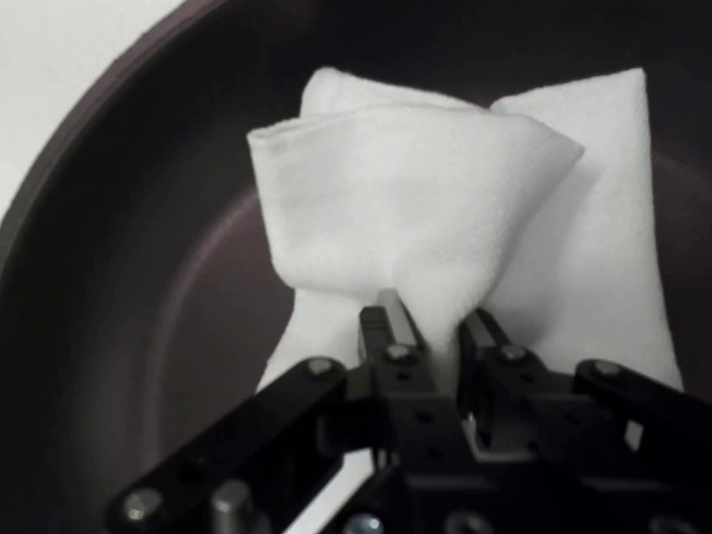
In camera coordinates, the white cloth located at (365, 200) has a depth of 15.6 cm.
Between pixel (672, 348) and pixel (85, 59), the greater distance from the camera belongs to pixel (85, 59).
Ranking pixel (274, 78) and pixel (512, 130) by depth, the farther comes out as pixel (274, 78).
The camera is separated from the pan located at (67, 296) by 17.0 cm.
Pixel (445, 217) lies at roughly 14.8 cm from the camera.
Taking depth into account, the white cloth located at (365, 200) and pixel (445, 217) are 2.3 cm apart.
